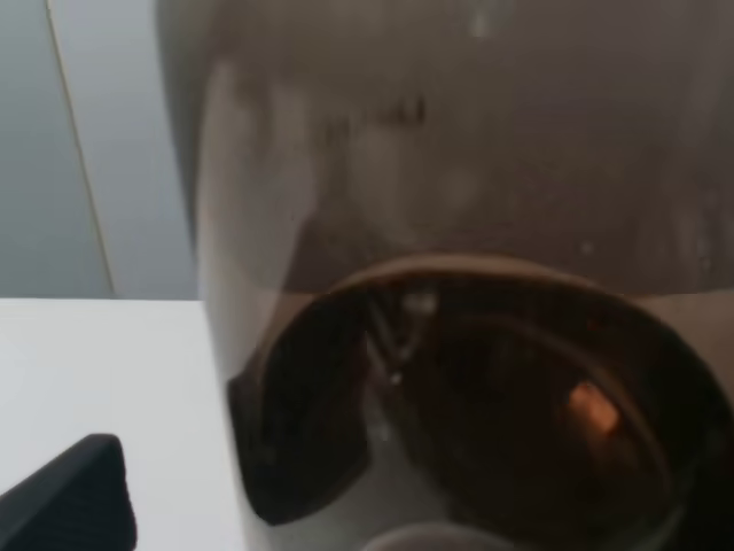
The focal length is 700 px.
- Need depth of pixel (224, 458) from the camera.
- 27.8 cm
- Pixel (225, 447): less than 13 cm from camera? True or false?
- false
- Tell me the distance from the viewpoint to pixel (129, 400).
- 30.5 cm
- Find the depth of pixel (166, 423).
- 29.3 cm
